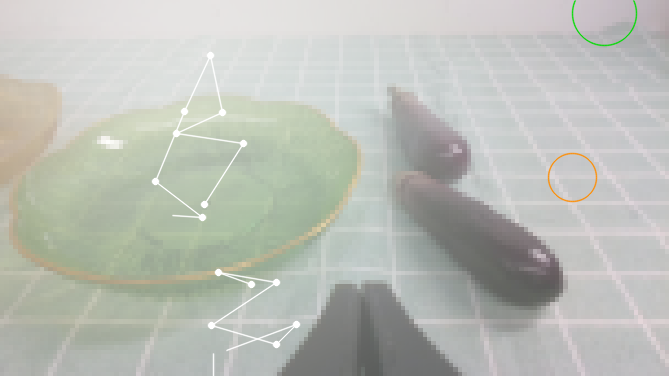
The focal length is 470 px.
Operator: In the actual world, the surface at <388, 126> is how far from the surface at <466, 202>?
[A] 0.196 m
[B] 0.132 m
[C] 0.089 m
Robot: A
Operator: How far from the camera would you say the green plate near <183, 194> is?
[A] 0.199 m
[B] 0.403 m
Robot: B
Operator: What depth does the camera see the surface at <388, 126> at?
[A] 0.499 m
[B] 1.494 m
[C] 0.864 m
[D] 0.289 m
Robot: A
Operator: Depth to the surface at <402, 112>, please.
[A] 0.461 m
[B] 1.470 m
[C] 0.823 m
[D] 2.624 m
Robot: A
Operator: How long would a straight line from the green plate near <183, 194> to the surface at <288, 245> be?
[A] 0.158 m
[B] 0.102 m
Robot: A
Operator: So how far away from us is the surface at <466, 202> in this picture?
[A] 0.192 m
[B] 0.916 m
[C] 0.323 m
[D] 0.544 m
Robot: C
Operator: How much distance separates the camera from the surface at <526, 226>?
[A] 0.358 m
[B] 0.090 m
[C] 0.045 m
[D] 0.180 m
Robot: A
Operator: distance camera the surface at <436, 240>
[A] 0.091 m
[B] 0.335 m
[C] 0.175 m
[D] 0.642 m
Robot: B
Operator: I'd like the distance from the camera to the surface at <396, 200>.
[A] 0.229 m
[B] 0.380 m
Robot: B
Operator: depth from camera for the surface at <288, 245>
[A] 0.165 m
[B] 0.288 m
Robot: B
